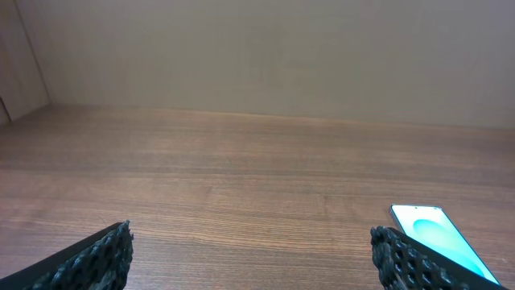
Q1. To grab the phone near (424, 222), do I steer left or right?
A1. Right.

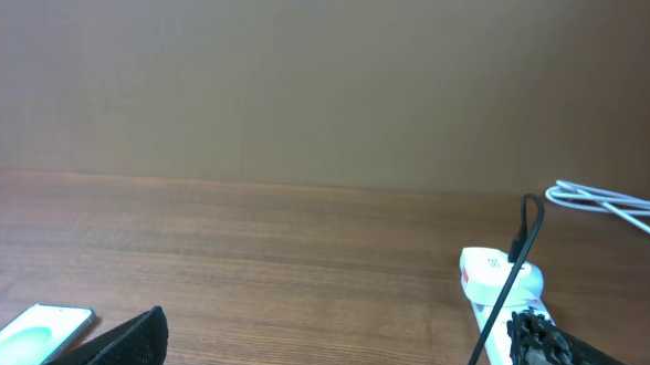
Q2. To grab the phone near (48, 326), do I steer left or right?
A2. Left.

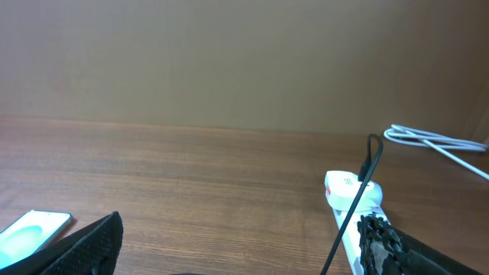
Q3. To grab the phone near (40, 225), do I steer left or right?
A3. Left.

